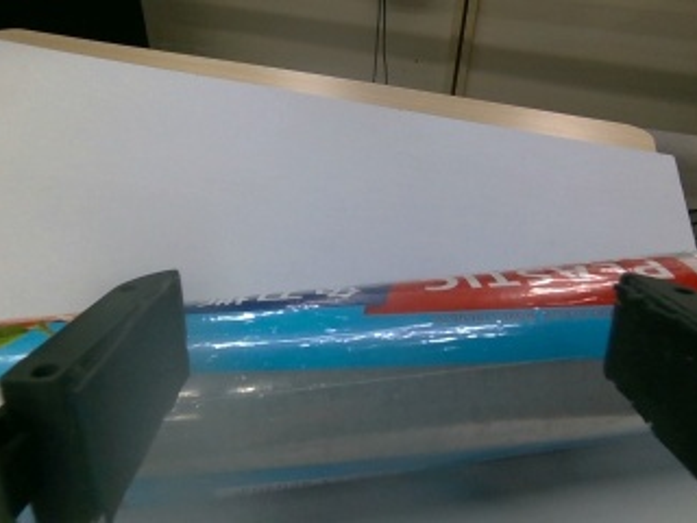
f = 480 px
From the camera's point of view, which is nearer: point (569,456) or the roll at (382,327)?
roll at (382,327)
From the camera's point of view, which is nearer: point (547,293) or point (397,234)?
point (547,293)
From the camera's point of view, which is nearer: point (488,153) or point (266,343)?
point (266,343)
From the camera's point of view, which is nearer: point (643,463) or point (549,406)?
point (549,406)
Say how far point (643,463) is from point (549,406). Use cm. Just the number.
5.4
